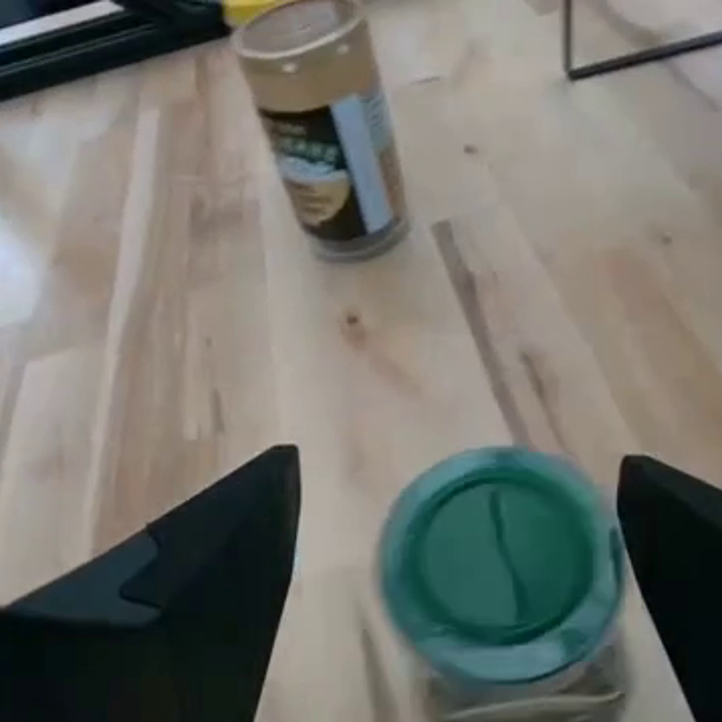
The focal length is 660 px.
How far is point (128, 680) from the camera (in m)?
0.05
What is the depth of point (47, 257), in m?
0.40
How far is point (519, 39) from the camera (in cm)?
46.4
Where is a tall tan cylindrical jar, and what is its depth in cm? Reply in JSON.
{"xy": [303, 43], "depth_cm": 27.7}
